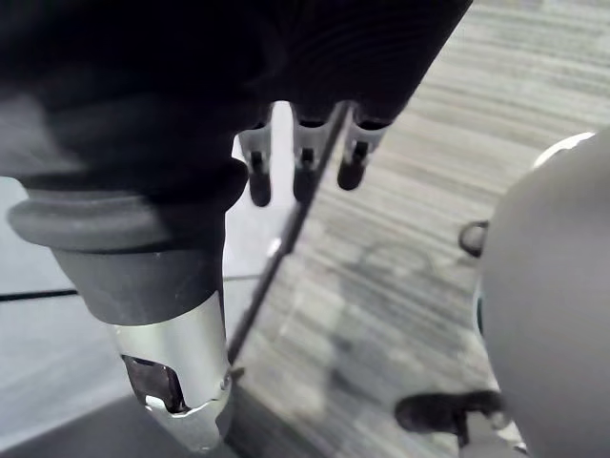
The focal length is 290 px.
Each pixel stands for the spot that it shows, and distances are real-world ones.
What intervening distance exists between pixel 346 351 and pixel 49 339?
50.3 cm

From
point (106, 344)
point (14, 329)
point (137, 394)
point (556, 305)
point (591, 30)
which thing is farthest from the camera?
point (591, 30)

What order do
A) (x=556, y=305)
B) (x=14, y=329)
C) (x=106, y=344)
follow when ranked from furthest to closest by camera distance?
(x=106, y=344)
(x=14, y=329)
(x=556, y=305)

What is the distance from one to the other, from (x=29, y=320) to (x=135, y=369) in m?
0.33

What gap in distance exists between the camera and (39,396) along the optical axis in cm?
33.5

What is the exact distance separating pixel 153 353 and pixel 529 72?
69.5 centimetres

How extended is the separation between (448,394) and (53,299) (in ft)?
2.04

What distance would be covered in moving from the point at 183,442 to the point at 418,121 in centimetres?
64.1

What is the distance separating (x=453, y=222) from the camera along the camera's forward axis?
1.781 ft

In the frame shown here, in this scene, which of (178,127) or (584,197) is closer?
(178,127)

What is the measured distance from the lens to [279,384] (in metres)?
0.68

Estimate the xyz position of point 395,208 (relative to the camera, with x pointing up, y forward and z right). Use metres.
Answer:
(0.064, 0.592, 0.200)

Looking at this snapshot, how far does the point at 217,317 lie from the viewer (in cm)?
7.4

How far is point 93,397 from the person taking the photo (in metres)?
0.40

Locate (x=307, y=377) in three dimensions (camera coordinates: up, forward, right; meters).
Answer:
(-0.313, 0.654, 0.022)

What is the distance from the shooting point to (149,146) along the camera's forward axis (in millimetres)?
46

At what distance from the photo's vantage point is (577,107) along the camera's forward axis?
0.47m

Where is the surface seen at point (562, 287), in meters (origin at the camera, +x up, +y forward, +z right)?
(-0.021, 0.124, 0.115)

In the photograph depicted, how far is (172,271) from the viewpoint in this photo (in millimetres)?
58

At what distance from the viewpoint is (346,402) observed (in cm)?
61.1

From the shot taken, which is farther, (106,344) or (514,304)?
(106,344)

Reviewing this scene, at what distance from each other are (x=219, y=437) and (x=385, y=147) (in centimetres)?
61.5
